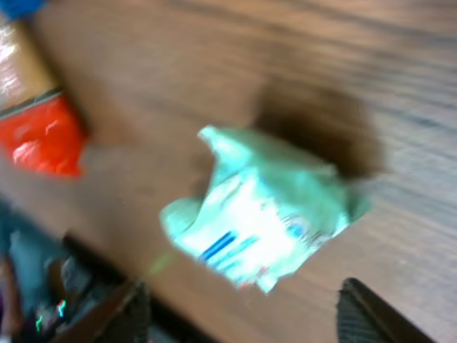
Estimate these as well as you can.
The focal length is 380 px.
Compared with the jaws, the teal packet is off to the right.
